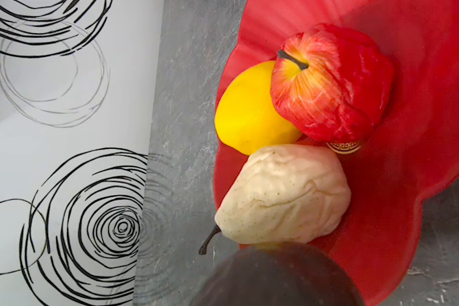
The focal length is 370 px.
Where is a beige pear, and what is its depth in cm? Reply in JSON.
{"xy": [283, 196], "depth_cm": 22.4}
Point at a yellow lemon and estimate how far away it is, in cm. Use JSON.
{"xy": [251, 112], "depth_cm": 27.6}
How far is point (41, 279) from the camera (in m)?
0.665
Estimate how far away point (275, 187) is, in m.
0.226
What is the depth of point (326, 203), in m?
0.232
